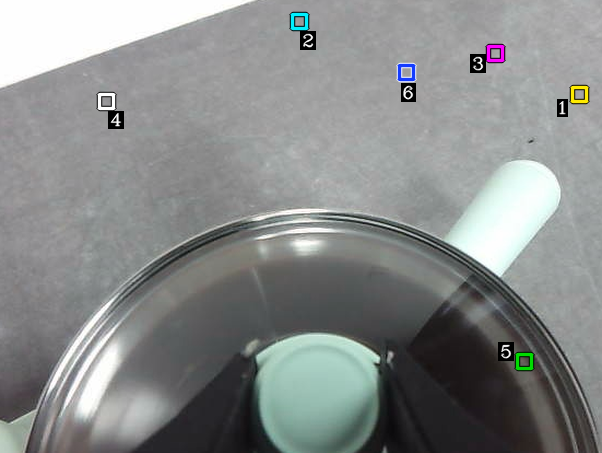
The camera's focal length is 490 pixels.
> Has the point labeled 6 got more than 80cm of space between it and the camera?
No.
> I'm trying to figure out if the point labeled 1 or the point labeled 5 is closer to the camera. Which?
The point labeled 5 is nearer the lens.
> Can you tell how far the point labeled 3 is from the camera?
It's about 45.9cm away.
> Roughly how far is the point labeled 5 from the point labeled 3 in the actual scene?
Approximately 37.7cm.
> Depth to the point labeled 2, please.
Its depth is about 48.7cm.
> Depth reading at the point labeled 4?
That's 42.5cm.
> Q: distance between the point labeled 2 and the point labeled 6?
Estimated: 12.1cm.
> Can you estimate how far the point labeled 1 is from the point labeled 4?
I'd say 40.2cm.
